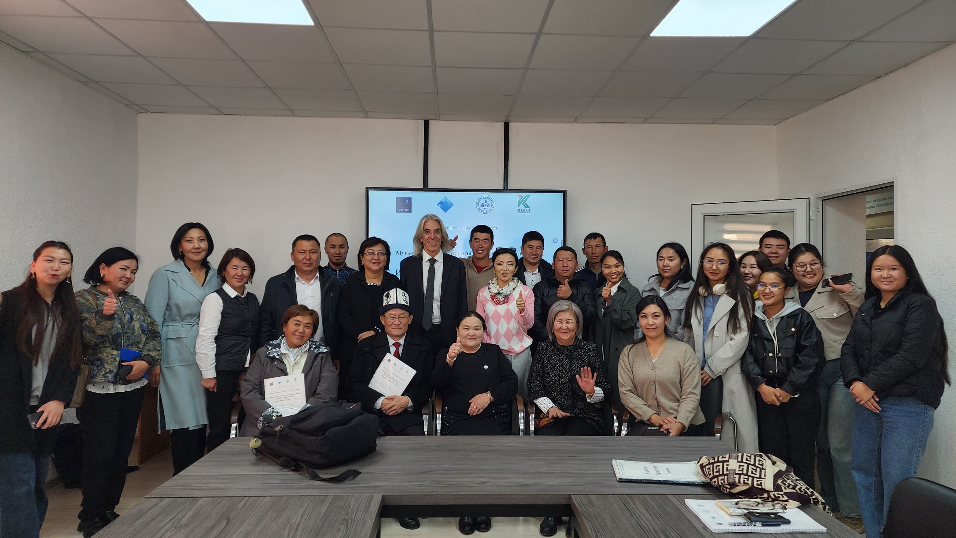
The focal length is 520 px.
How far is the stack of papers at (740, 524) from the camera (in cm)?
137.1
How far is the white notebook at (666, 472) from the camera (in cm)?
168.5
